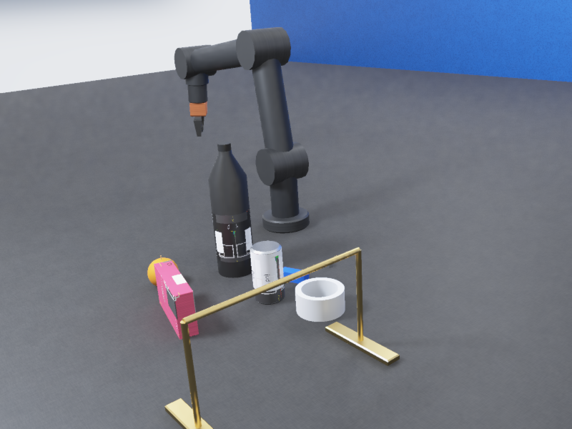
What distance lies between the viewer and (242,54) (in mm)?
1577

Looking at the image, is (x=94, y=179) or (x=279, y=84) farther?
(x=94, y=179)

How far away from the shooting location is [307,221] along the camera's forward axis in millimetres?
1673

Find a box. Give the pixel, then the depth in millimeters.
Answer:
(175, 296), 1134 millimeters

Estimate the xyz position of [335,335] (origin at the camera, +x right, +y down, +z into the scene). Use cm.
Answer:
(9.3, 22.8, 113.3)

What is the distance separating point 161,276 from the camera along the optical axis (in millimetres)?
1218

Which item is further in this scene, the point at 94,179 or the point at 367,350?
the point at 94,179

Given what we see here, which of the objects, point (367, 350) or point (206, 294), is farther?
point (206, 294)

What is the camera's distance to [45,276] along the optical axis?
1.48m

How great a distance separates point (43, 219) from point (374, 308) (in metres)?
1.16

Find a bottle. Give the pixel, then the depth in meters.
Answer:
(230,214), 1.353 meters

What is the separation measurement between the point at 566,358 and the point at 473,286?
291 millimetres

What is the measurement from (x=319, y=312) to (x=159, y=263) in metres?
0.36

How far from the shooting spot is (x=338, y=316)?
3.950ft

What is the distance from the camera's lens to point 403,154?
2.35m

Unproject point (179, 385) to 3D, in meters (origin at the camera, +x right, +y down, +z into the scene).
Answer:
(-0.182, 0.291, 1.027)

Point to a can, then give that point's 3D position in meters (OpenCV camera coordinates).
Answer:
(267,270), at (-0.038, 0.116, 1.243)

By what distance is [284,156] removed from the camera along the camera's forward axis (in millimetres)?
1598

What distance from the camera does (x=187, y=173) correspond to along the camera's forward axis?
2292 mm

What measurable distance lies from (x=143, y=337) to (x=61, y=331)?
7.10 inches
